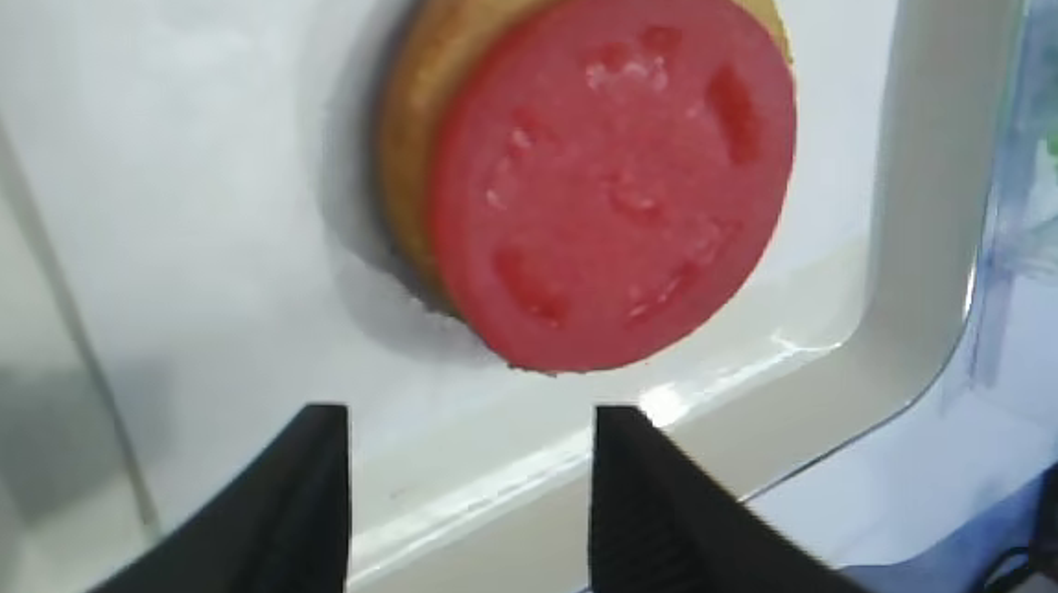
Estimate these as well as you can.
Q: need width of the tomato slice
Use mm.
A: 79
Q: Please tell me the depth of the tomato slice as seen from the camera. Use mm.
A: 170
